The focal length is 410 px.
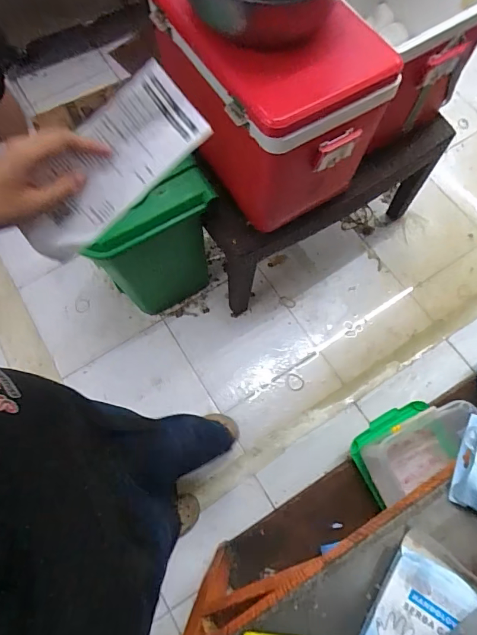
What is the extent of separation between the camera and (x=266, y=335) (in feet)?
4.907

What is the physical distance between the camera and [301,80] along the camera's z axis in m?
0.889

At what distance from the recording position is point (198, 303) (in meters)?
1.541

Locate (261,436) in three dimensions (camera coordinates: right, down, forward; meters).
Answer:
(0.078, 0.397, 1.370)

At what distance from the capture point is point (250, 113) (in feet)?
2.448

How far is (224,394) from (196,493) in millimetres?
331

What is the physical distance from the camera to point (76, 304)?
1.569m

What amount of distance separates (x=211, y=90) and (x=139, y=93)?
1.557ft

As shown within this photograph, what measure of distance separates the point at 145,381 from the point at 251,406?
1.266ft

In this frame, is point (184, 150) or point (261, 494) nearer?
point (184, 150)

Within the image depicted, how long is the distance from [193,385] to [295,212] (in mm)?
722

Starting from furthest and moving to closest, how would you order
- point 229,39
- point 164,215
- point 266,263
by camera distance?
point 266,263 → point 164,215 → point 229,39

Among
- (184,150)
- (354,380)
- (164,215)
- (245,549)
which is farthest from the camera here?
(354,380)

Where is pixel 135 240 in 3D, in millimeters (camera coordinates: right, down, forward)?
(-259, -193, 1030)

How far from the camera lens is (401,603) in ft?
1.483

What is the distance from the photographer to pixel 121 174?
40.6cm

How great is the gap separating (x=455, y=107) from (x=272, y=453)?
1671 mm

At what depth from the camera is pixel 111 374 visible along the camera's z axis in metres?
1.460

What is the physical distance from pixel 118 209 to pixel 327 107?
53.5 cm

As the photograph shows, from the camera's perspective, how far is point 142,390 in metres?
1.451

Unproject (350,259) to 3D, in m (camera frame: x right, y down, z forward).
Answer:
(0.435, -0.227, 1.591)

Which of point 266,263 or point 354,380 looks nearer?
point 354,380

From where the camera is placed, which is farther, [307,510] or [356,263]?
[356,263]
